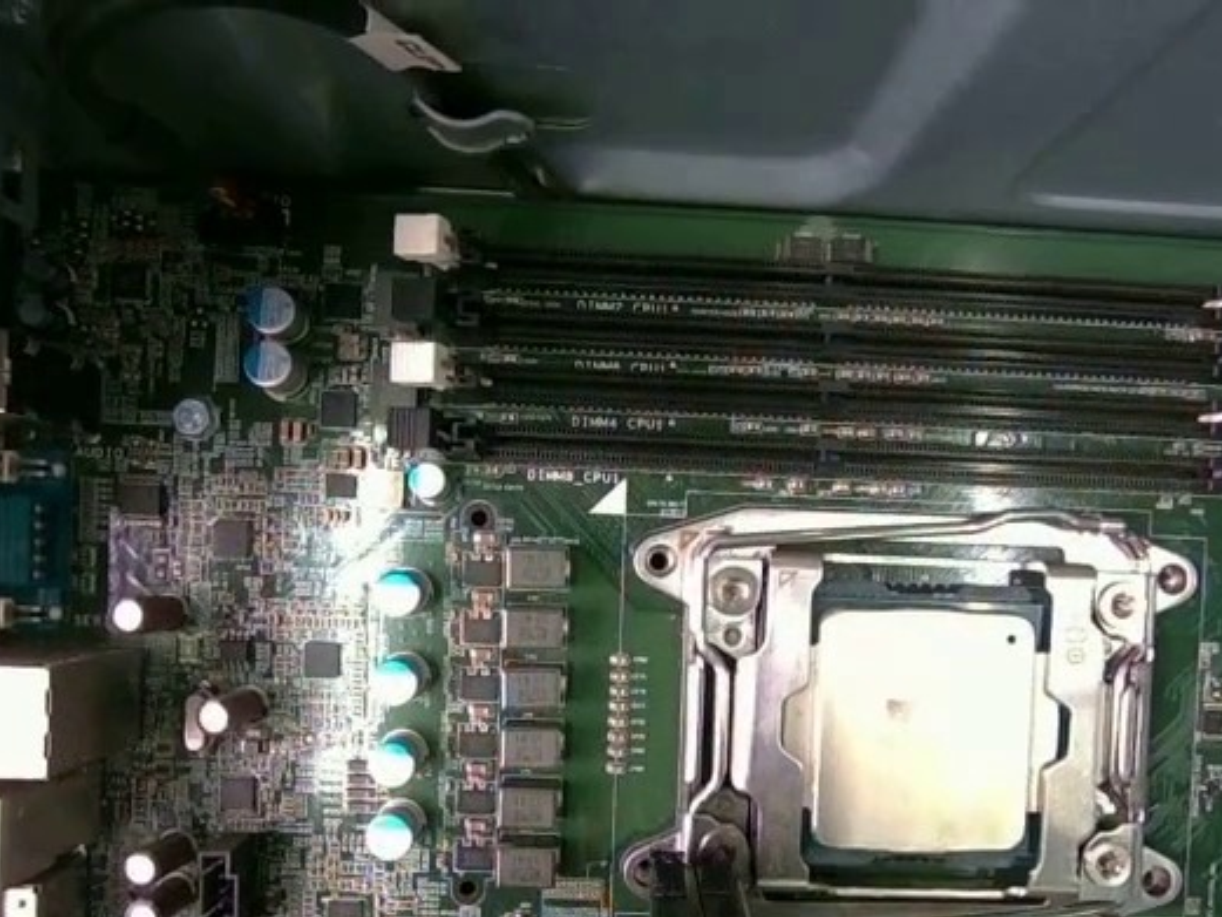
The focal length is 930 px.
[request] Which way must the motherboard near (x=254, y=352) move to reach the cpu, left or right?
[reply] Right
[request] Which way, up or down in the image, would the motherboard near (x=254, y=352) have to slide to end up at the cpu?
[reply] Down
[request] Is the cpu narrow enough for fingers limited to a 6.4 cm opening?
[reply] Yes
